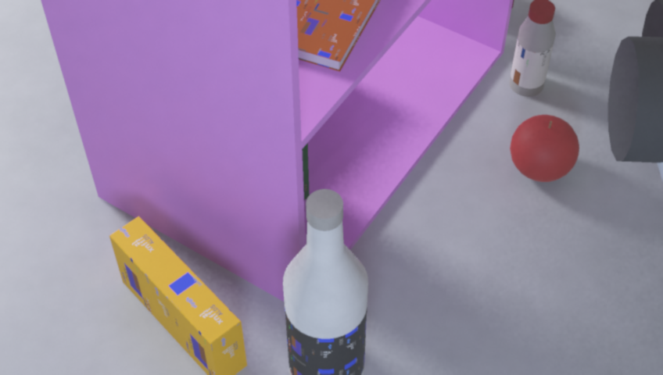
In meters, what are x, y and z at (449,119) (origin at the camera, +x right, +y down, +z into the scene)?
(0.145, -0.084, 1.292)

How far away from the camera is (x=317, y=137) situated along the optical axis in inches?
50.04

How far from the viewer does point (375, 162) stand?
1247 mm

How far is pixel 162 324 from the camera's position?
111.8 centimetres

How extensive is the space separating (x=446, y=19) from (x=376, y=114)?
181mm

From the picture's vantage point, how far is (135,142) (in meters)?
1.079

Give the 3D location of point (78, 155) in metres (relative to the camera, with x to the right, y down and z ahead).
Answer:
(-0.306, -0.039, 1.268)

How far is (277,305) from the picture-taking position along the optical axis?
113.7 centimetres

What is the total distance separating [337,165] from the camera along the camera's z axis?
1.245 metres

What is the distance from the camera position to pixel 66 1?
963 millimetres

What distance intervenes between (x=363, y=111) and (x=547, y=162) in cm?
24.1

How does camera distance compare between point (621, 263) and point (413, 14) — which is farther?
point (621, 263)

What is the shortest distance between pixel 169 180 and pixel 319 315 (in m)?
0.270

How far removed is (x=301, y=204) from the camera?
98.6cm

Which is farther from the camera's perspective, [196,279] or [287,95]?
[196,279]

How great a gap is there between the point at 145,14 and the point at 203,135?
138 mm
